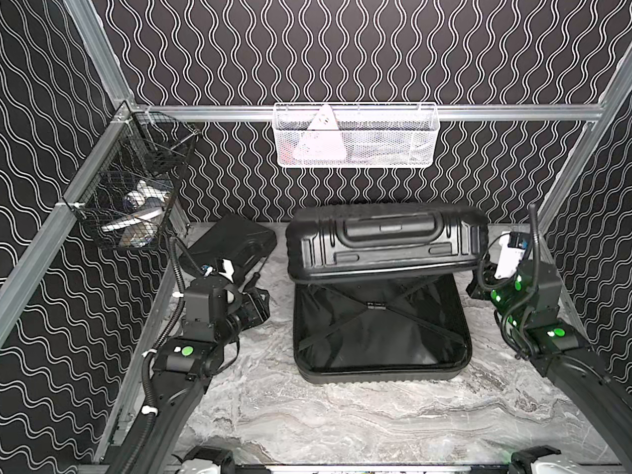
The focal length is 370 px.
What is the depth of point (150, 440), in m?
0.449
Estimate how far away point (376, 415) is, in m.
0.854
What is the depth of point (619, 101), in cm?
90.8
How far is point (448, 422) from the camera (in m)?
0.844
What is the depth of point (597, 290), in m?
0.978
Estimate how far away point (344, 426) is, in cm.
83.8
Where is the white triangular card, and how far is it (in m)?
(321, 140), 0.904 m
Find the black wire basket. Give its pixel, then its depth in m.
(124, 198), 0.854 m
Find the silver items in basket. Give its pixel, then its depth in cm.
(143, 207), 86.8 cm
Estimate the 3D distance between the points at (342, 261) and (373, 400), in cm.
37.7
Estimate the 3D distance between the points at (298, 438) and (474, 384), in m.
0.428
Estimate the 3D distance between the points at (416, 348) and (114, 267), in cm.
76.0
